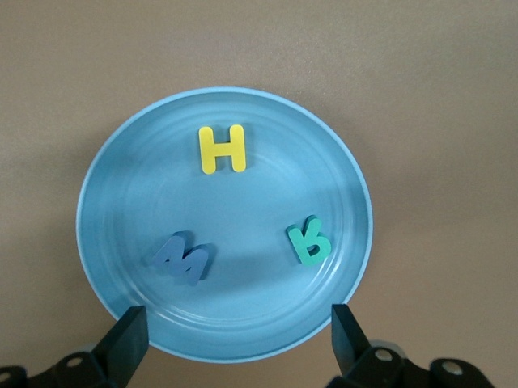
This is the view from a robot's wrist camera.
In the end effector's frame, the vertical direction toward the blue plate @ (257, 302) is down.
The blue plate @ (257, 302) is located 8.5 centimeters from the end effector's fingertips.
